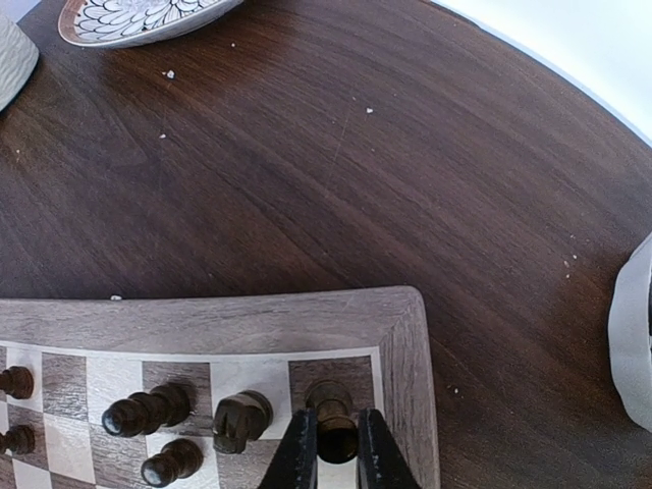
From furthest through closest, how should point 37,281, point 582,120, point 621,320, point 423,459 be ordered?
point 582,120
point 37,281
point 621,320
point 423,459

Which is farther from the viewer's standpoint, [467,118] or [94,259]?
[467,118]

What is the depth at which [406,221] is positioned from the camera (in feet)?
0.546

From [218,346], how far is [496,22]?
11.81 inches

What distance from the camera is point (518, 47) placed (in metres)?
0.216

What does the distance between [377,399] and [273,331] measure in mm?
46

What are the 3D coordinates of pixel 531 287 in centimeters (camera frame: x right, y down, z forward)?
(10.2, 2.4, 15.5)

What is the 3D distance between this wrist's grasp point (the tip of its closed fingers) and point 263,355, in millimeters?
43

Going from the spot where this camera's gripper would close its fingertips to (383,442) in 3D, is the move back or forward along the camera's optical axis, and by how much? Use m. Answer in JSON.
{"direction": "back", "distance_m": 0.020}

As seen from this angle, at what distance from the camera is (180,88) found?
0.643ft

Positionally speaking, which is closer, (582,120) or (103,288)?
(103,288)

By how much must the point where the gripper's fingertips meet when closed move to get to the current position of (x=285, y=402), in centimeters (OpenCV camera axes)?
(-1.8, 0.5, 2.5)

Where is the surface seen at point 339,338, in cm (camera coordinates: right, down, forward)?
(0.3, 3.6, 12.5)

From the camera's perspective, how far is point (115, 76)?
8.02 inches

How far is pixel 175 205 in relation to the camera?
0.169 m

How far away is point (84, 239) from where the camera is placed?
0.163 meters

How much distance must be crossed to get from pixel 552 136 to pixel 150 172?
0.249 m

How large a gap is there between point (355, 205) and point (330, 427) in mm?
109

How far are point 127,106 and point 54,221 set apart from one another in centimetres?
9.0

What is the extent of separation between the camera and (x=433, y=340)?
0.485 ft

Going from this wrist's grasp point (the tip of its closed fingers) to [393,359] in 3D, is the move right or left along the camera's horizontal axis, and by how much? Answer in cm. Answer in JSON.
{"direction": "right", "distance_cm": 2.2}

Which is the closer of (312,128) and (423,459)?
(423,459)

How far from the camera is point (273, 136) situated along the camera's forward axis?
0.182 meters

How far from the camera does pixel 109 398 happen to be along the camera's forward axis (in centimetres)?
11.5

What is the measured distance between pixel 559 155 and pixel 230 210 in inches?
7.86

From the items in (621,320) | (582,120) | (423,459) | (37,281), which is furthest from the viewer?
(582,120)

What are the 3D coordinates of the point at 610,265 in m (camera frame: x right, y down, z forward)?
(0.167, 0.014, 0.159)
